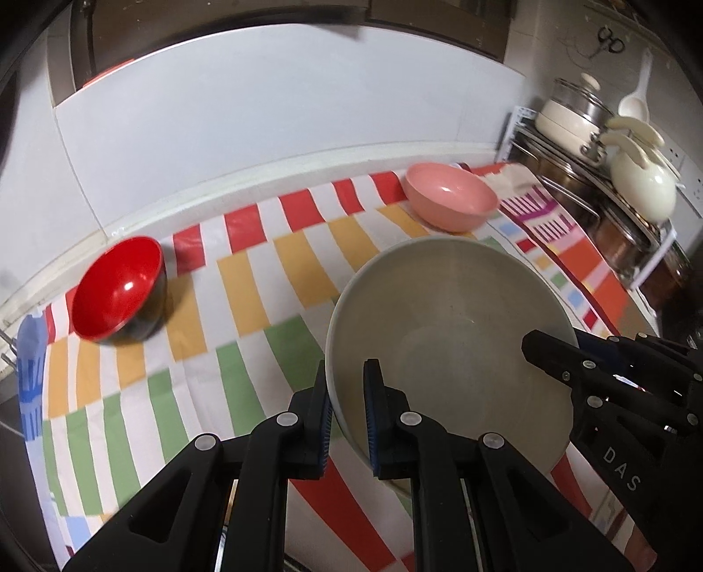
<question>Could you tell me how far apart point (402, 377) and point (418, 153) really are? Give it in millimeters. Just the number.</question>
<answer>358</answer>
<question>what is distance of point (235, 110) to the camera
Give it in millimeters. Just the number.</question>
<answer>218</answer>
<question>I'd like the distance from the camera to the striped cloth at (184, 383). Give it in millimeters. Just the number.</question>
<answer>181</answer>
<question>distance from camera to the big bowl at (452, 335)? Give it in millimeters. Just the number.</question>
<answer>147</answer>
